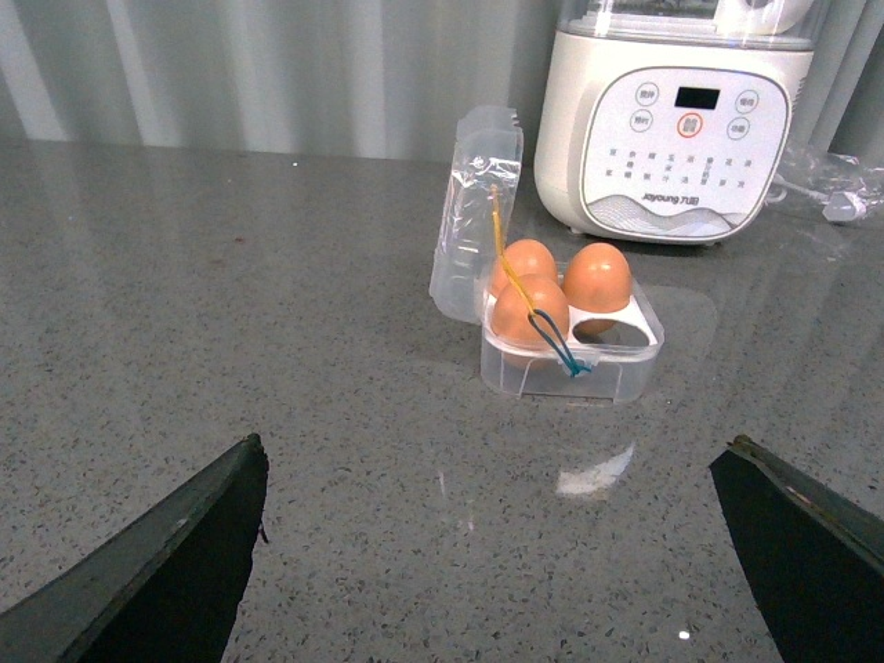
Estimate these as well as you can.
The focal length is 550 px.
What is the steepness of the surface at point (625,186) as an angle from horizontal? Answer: 89°
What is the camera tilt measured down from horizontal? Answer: 32°
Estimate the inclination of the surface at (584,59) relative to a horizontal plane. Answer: 85°
